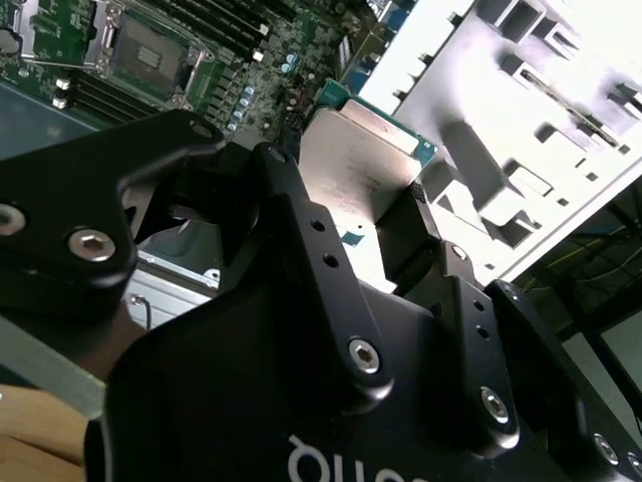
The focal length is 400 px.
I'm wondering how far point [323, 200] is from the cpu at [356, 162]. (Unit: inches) Around 0.8 inches.
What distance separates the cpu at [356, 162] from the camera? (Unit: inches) Somewhere near 5.6 inches.
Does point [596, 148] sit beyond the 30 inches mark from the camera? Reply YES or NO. NO.
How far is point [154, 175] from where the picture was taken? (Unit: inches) Looks like 3.5 inches.
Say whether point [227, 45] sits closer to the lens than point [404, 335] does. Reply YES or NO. NO.
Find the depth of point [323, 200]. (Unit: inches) It's roughly 6.0 inches from the lens.
